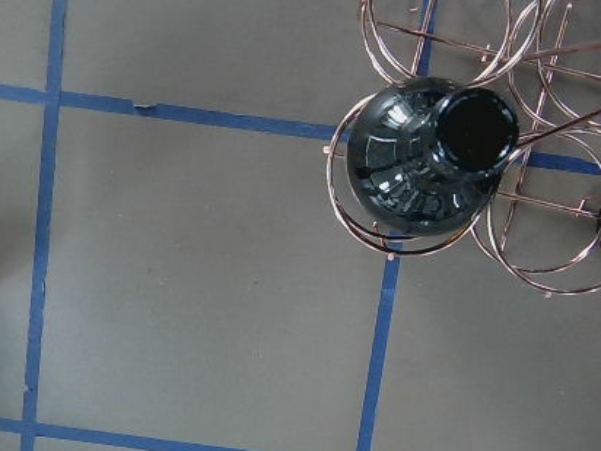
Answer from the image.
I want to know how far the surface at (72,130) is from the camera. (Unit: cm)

It's about 46.9 cm away.

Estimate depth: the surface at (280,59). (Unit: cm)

Roughly 45.5 cm.

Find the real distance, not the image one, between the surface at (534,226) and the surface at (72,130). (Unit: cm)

Roughly 32.3 cm.

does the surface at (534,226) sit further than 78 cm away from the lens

no

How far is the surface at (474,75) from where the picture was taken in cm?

About 44.8 cm from the camera.

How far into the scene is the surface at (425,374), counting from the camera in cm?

Estimated at 47.4 cm.

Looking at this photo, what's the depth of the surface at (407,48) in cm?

Looks like 44.9 cm.

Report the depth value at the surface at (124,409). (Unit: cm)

It's roughly 49.1 cm from the lens.

